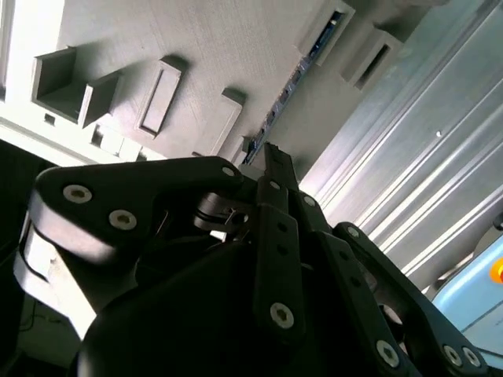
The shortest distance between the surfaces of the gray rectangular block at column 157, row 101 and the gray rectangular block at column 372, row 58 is 10.7 cm.
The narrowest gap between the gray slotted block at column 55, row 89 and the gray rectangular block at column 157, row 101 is 2.1 cm.
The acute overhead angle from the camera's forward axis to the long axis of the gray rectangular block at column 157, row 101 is 26°.
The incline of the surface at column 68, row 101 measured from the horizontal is 84°.
